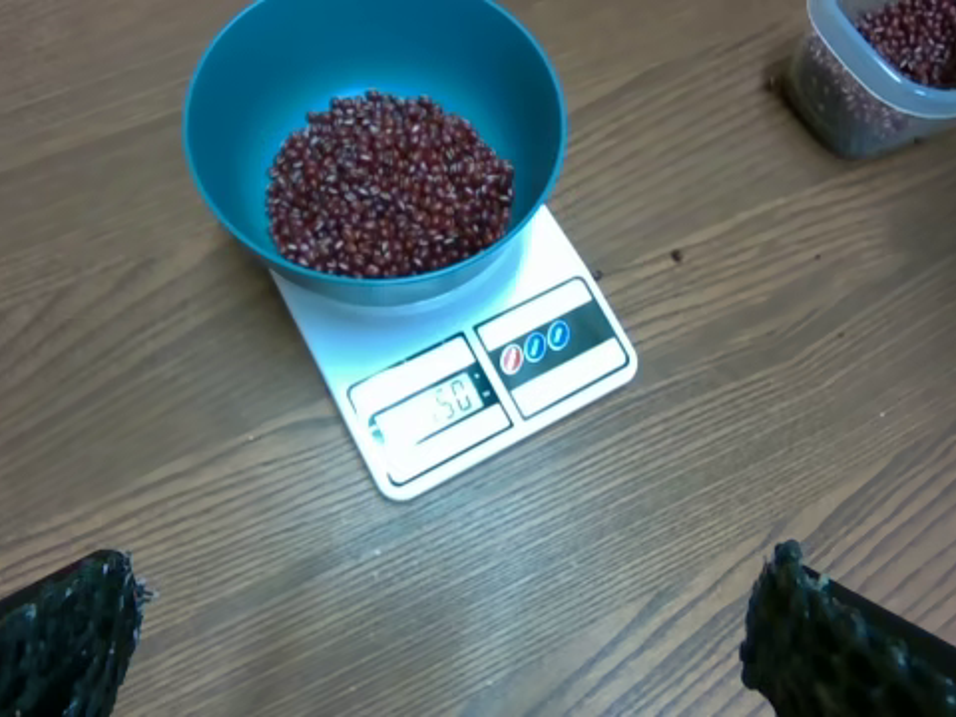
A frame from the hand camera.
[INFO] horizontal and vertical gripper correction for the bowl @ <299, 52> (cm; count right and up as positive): (-7.8, 6.8)
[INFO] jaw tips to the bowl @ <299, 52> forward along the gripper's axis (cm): 29.0
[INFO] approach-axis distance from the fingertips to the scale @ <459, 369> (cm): 22.5
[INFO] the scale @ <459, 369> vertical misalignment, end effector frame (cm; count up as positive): -7.8
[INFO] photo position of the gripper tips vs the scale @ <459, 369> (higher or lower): lower
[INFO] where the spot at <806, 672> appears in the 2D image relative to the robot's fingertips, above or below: below
